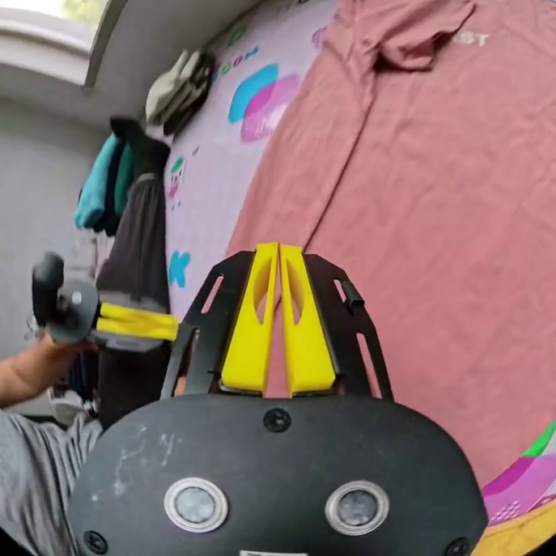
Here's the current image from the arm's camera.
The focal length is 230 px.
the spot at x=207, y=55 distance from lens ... 494 millimeters
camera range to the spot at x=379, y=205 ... 207 millimeters
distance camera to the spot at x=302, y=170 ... 275 millimeters
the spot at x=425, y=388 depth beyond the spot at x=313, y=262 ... 68 millimeters
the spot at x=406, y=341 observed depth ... 187 millimeters
